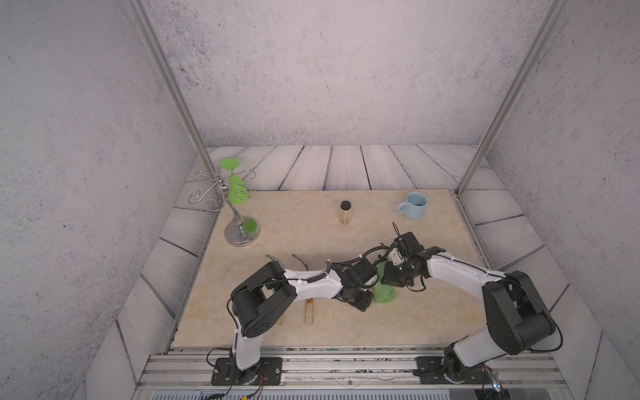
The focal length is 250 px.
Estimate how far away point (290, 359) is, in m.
0.782
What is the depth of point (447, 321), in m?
0.848
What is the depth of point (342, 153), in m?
1.117
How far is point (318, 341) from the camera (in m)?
0.810
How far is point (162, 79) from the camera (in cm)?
83.8
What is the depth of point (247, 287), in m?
0.509
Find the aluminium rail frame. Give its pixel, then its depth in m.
(371, 373), 0.758 m
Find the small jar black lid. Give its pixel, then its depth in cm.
(345, 209), 105.4 cm
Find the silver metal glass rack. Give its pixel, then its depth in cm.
(242, 231), 107.6 cm
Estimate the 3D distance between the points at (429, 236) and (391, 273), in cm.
35.6
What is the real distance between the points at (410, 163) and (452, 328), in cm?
68.7
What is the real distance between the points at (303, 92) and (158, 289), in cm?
82.6
